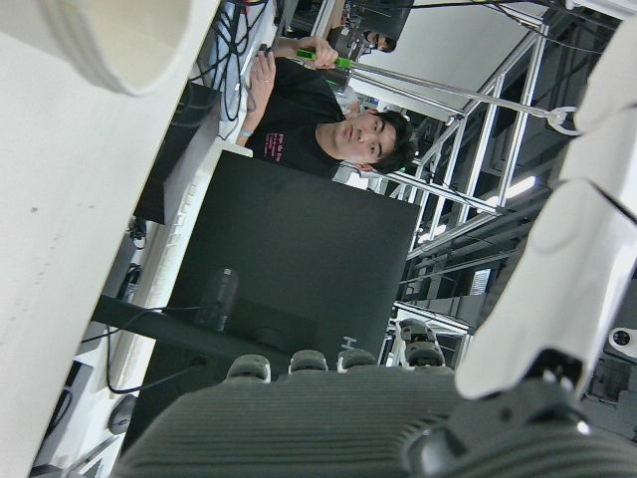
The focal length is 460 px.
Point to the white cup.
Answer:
[119, 39]

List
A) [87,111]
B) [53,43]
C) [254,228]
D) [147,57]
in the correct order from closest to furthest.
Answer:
[53,43], [147,57], [87,111], [254,228]

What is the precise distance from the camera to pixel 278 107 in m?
1.467

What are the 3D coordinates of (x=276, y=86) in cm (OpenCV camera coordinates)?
(-13.9, -49.8, 147.3)

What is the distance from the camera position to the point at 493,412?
0.076m

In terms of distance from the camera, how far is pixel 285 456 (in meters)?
0.084

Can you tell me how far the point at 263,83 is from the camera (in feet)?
3.826

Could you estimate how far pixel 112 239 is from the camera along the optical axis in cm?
46.0

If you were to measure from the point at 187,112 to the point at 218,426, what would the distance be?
1.972 ft

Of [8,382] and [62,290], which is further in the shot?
[62,290]

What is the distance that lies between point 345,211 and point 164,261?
0.355 m

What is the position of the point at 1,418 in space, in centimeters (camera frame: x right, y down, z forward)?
(-25.1, 13.9, 36.1)

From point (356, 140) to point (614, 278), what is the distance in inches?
53.04

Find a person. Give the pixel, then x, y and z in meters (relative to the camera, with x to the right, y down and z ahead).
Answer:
(319, 116), at (0.001, -0.411, 1.505)

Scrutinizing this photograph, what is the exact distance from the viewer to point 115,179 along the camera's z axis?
0.427m

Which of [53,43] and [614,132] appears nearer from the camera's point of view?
[614,132]

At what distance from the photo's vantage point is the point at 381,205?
67.7 cm

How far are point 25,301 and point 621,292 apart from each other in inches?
14.98

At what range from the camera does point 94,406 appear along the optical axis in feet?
2.622
